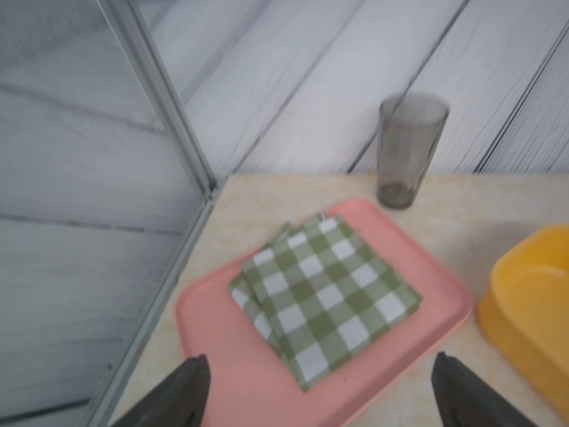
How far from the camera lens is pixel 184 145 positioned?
420 mm

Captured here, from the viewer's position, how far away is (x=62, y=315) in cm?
27.7

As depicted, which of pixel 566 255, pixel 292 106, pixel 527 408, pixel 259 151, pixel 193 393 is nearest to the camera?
pixel 193 393

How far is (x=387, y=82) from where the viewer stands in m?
0.345

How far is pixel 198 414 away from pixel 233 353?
0.610 feet

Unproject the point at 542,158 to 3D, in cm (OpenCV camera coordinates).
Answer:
(42.5, -8.6, 36.0)

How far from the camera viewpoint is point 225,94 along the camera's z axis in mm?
402

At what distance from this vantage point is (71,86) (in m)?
0.298

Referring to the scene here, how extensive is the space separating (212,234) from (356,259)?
0.217 metres

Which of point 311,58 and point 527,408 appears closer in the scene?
point 527,408

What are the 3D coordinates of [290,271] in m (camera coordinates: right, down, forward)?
(0.009, 0.065, 0.289)

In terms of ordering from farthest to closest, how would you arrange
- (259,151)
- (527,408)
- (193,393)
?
1. (259,151)
2. (527,408)
3. (193,393)

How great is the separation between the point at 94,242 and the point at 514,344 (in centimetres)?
44.8

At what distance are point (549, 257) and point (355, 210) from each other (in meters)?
0.238

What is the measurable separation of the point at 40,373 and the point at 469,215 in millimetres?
527

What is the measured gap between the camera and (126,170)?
35.7 cm

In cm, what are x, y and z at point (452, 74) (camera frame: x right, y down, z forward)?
(23.7, -18.3, 32.7)

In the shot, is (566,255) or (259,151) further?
(259,151)

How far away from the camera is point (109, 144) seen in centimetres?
33.8

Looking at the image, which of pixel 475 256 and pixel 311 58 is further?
pixel 311 58

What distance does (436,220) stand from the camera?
0.334m

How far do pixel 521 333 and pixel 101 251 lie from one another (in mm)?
441

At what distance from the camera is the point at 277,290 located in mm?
277
